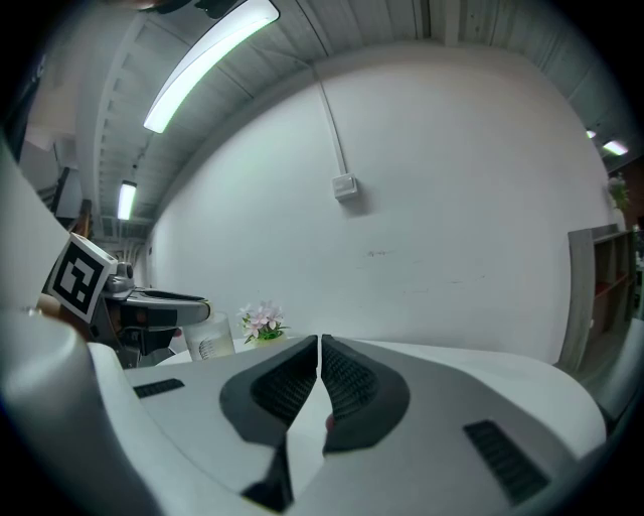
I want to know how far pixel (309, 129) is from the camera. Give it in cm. About 60.6 centimetres.
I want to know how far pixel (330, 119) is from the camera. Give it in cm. About 56.1 centimetres.
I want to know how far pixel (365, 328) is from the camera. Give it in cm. About 51.2 centimetres.
